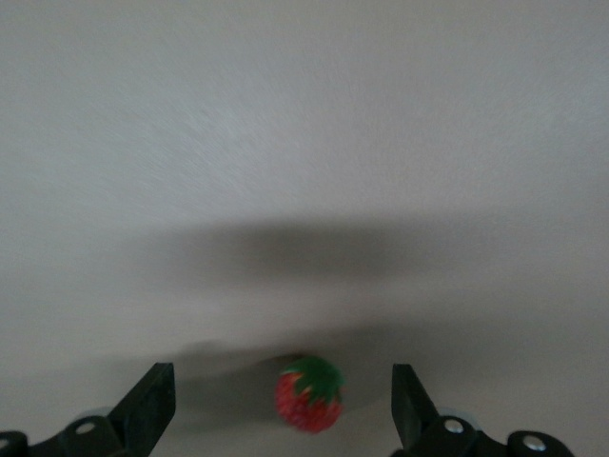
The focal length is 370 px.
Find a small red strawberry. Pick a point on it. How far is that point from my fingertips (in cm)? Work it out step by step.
Where the fingertips would meet: at (284, 372), depth ~ 16.4 cm
Small red strawberry: at (307, 392), depth ~ 15.6 cm
Forward = object depth - fingertip depth = 15.6 - 16.4 = -0.8 cm
Right of the fingertips ~ 1.0 cm
Down from the fingertips ~ 0.6 cm
Total distance = sqrt(forward**2 + right**2 + down**2) = sqrt((-0.8)**2 + 1.0**2 + 0.6**2) = 1.4 cm
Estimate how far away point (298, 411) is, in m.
0.16
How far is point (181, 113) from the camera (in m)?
0.17
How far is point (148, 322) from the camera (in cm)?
17.5
